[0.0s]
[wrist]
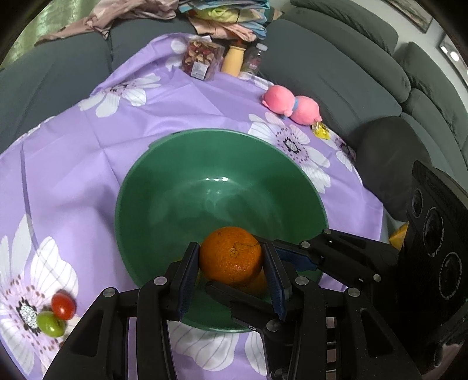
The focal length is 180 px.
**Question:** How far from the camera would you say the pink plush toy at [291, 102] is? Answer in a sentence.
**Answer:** Its depth is about 16.7 inches.

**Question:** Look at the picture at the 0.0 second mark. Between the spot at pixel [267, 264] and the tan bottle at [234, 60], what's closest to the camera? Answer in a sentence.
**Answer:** The closer one is the spot at pixel [267, 264].

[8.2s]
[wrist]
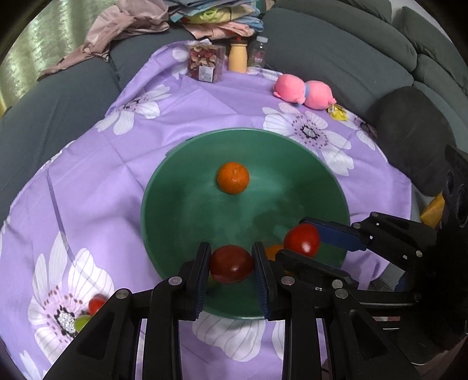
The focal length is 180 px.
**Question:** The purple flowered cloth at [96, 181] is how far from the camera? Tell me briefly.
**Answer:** Approximately 9.6 inches.

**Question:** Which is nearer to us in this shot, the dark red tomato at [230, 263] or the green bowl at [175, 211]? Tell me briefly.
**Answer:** Closer: the dark red tomato

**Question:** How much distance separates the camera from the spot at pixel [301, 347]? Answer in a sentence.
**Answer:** That's 1.6 inches.

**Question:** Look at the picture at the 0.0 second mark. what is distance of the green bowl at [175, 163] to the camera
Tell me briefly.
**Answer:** Around 7.9 inches.

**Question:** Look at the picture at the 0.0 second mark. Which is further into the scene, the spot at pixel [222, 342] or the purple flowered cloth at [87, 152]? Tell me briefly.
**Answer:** Looks like the purple flowered cloth at [87, 152].

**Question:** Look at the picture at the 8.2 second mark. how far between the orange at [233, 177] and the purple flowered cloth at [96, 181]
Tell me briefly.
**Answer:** roughly 9.3 inches

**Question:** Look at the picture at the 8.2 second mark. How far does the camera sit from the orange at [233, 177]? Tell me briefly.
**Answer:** Roughly 8.9 inches.

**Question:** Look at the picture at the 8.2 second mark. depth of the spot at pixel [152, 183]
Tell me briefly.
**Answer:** Depth: 6.5 inches.

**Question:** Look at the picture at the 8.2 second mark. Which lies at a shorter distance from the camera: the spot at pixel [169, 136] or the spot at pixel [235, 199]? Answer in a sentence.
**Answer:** The spot at pixel [235, 199] is nearer.

